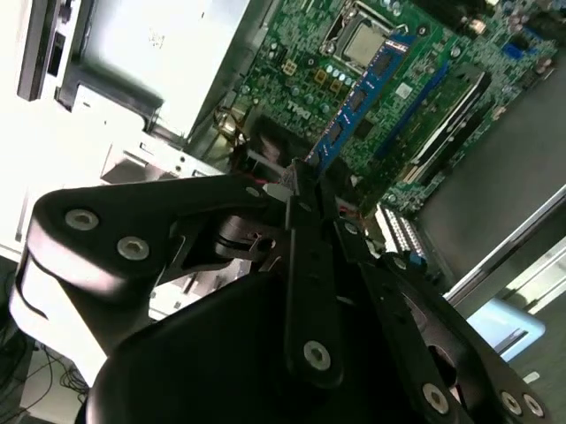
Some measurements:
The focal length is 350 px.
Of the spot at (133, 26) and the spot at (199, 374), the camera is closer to the spot at (199, 374).
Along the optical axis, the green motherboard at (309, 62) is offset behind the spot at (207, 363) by 27.5 centimeters.
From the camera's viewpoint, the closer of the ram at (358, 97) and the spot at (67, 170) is the ram at (358, 97).
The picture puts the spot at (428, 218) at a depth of 39.2 centimeters.
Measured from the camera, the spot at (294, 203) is 12.6 centimeters away.
